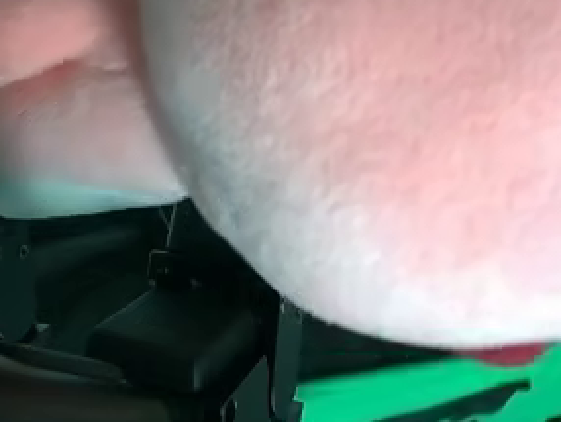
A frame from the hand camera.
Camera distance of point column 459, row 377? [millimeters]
I'd say 848 millimeters.
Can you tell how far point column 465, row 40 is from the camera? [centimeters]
Looks like 7 centimeters.
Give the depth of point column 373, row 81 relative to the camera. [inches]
3 inches.
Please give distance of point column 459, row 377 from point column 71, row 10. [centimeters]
The distance is about 82 centimeters.
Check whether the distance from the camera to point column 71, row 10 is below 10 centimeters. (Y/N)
Y.
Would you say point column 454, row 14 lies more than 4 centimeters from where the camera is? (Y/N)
Y.
